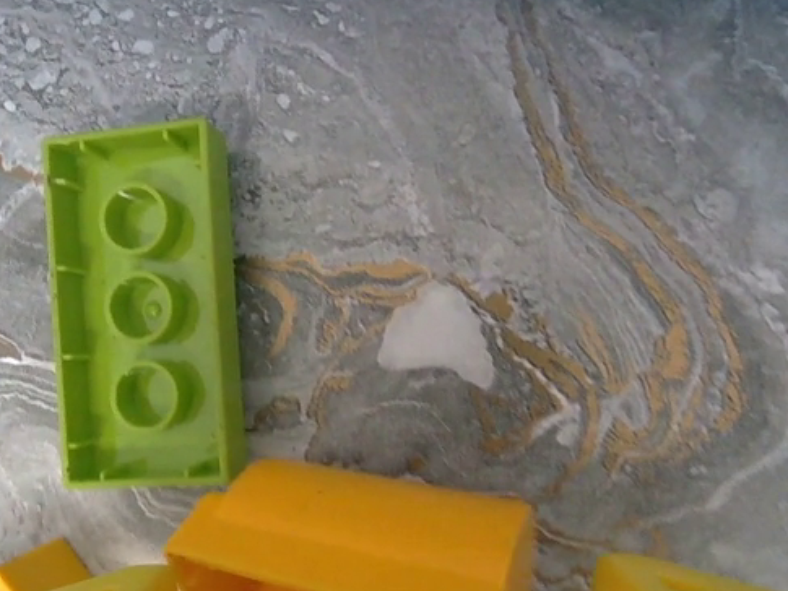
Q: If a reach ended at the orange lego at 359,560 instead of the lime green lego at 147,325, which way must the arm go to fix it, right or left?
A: left
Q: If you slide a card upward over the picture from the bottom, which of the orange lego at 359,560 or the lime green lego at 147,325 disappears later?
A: the lime green lego
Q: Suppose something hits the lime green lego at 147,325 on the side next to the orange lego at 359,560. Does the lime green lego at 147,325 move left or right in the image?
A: left
